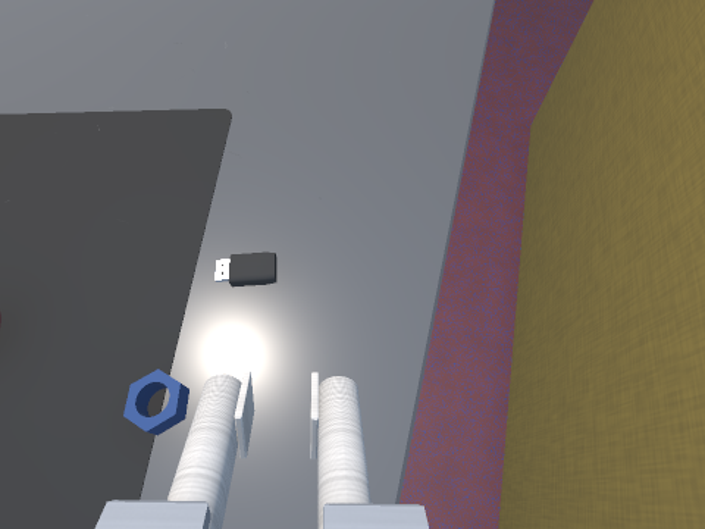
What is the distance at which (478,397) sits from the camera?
0.871 metres

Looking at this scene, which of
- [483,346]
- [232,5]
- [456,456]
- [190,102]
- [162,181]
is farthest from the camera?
[483,346]

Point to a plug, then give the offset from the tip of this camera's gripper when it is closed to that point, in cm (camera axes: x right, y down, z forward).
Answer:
[247,269], offset (-3.8, -4.2, 9.0)

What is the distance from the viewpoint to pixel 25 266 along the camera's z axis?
0.758ft

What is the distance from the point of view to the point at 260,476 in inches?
6.98

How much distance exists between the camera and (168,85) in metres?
0.329

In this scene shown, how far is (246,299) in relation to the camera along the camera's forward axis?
224 millimetres

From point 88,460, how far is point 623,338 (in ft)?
1.907

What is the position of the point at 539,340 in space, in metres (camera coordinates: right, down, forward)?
(0.358, 0.147, 0.786)

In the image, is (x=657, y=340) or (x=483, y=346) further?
(x=483, y=346)

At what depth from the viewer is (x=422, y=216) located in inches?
10.13

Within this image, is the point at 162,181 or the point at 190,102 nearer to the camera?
the point at 162,181

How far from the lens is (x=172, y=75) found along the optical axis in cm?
33.7

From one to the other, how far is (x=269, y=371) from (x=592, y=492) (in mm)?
500

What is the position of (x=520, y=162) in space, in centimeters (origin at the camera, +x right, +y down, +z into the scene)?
(50.6, -31.3, 123.6)

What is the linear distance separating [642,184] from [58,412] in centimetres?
69.6

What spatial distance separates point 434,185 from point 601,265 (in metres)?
0.480

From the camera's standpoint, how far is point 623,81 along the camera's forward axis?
2.351 ft

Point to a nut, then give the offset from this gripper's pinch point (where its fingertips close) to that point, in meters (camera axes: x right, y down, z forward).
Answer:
(144, 396), offset (-0.081, 0.022, 0.053)
